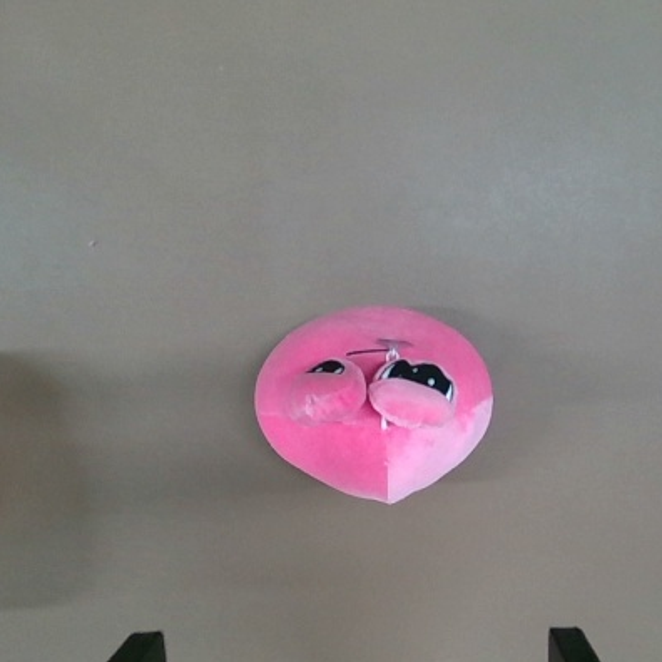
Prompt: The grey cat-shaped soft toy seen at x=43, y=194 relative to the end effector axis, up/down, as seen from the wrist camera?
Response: The camera can't see the grey cat-shaped soft toy from here.

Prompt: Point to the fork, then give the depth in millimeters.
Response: There isn't a fork in this view.

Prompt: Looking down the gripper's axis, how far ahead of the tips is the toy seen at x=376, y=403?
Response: The toy seen at x=376, y=403: 258 mm.

